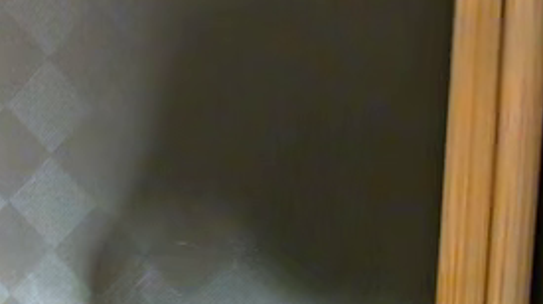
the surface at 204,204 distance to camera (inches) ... 4.5
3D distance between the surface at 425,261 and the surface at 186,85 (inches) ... 2.0
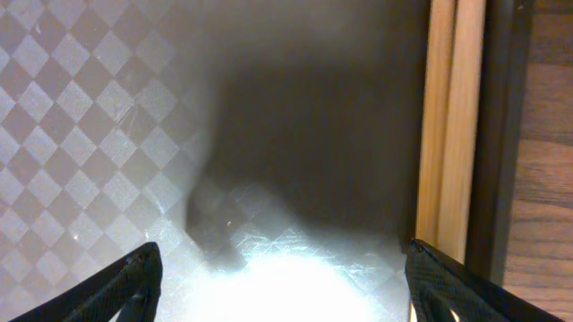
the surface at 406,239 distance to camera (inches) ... 4.0
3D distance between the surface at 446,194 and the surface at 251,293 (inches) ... 3.1
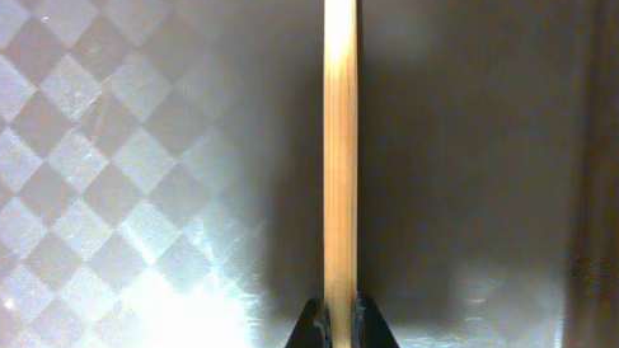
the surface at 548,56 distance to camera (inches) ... 3.4
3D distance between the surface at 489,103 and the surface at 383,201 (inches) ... 1.3
